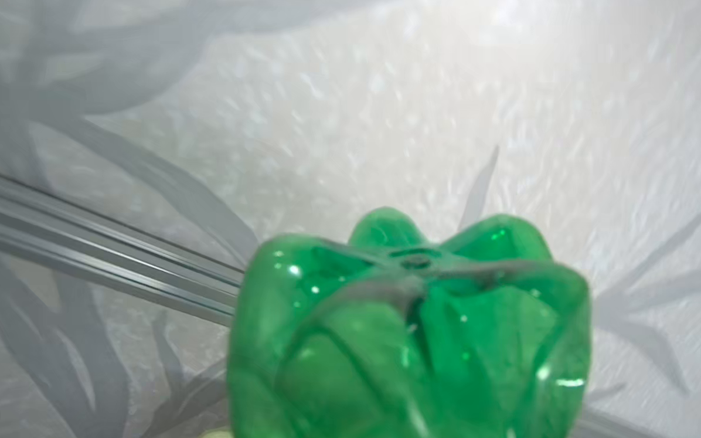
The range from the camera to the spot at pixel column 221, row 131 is 31 centimeters.
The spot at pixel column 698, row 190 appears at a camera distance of 36 centimeters.
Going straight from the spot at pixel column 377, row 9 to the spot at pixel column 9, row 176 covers 27 centimeters.
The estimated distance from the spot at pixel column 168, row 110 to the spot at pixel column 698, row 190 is 49 centimeters.
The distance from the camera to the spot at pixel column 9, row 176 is 32 centimeters.
